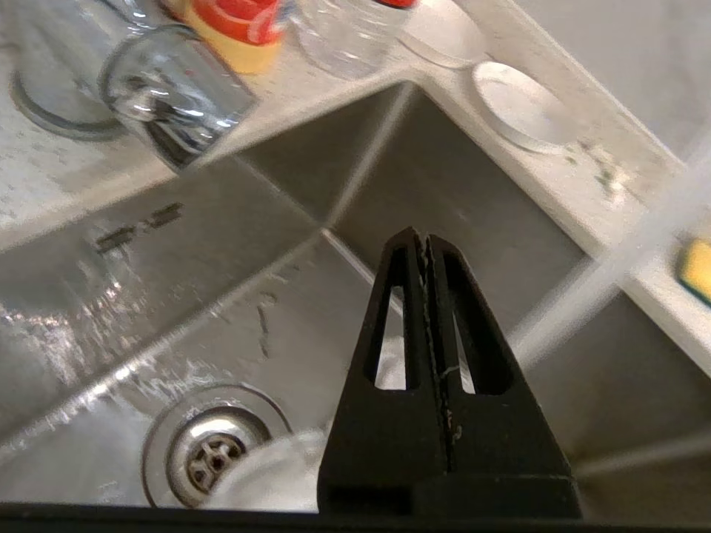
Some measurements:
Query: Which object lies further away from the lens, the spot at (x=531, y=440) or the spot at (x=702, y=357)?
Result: the spot at (x=702, y=357)
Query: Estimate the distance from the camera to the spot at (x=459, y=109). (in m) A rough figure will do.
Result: approximately 0.40 m
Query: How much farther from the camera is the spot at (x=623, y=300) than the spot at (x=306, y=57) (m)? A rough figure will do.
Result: approximately 0.06 m
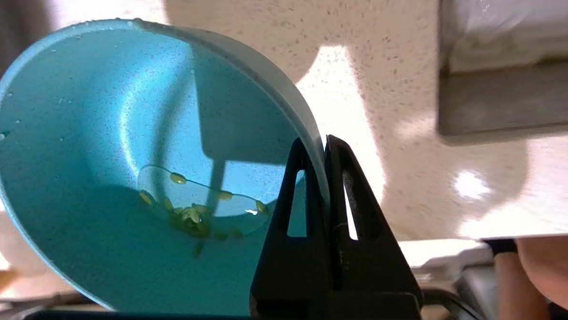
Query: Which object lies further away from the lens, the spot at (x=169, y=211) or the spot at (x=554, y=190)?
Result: the spot at (x=554, y=190)
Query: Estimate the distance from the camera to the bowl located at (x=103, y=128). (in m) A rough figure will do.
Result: approximately 0.15 m
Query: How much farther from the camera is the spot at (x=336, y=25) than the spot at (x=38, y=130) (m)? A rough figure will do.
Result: approximately 0.10 m
